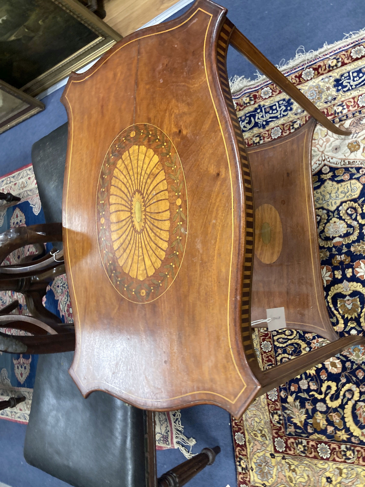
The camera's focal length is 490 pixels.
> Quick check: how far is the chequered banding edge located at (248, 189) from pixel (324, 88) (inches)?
about 25.9 inches
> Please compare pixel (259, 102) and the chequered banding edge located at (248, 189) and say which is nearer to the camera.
the chequered banding edge located at (248, 189)
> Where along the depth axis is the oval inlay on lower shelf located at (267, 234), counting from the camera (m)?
about 1.186 meters
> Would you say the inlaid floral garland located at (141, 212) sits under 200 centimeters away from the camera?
yes
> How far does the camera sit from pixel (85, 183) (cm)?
about 101.4 centimeters
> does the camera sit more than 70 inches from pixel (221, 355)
no
